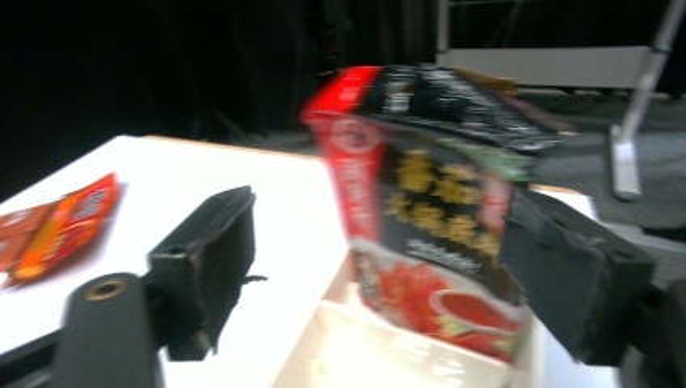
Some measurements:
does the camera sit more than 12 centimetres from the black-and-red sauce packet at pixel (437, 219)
Yes
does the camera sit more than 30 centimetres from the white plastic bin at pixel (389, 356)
No
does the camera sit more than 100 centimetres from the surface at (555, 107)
Yes
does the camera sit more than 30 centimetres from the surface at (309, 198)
Yes
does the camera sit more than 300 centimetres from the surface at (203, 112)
No
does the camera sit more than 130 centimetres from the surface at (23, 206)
No
